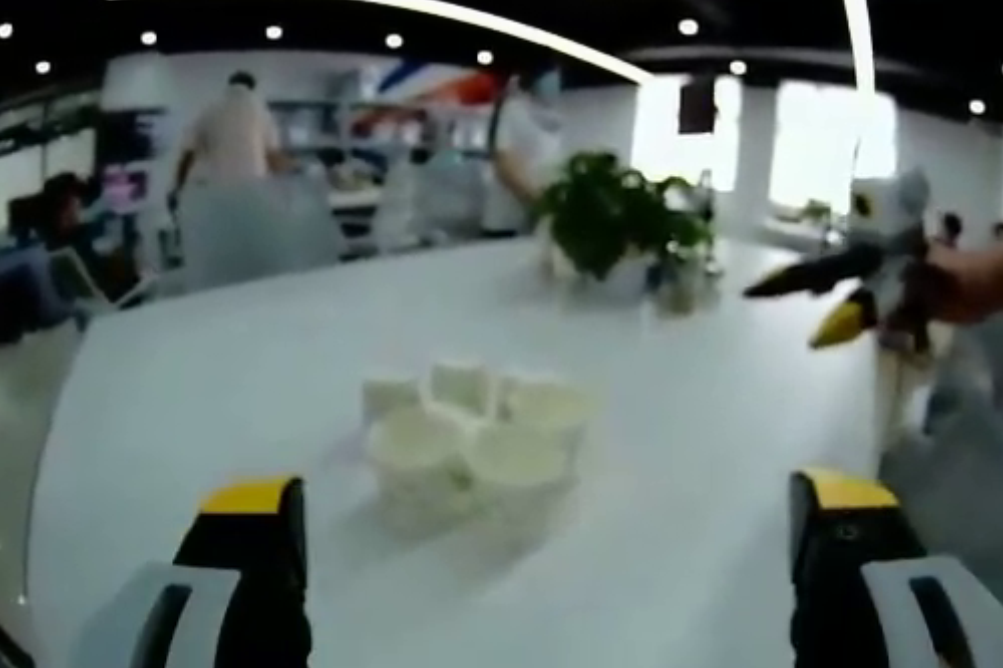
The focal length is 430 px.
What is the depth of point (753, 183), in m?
4.688
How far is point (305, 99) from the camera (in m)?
4.045
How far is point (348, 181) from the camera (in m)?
3.968
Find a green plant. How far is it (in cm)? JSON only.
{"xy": [606, 215], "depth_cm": 79.0}
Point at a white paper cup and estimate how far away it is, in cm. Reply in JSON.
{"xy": [416, 448], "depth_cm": 28.9}
